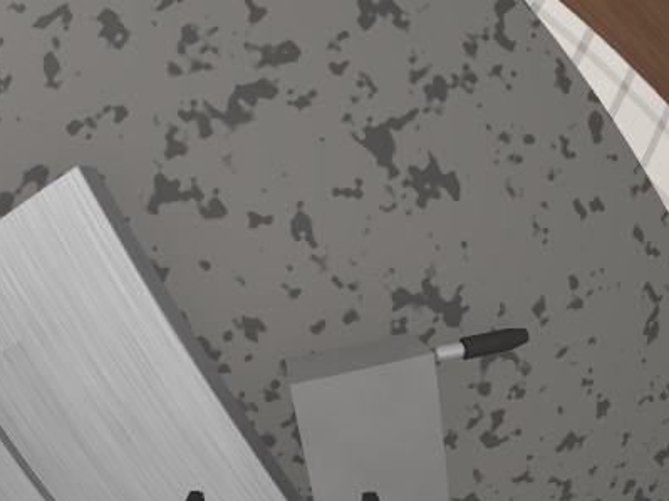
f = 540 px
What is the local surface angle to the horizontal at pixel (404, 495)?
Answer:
0 deg
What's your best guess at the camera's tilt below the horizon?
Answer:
80 deg
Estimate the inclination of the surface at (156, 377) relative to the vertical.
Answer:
90 deg
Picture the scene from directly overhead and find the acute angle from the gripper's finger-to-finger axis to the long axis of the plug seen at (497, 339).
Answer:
8 deg
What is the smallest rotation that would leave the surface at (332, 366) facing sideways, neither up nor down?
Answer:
0 deg
